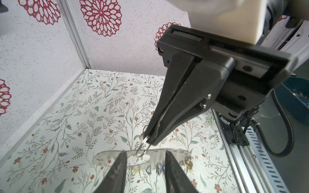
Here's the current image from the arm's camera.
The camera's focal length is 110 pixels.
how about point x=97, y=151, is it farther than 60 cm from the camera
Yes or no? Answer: No.
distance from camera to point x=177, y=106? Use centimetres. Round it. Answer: Somewhere near 9 cm.
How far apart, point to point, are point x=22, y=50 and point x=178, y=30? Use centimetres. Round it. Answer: The distance is about 58 cm.
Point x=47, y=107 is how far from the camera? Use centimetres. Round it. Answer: 49 cm, roughly.
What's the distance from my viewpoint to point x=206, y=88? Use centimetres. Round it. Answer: I'd say 8 cm.
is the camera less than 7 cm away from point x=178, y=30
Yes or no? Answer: No.
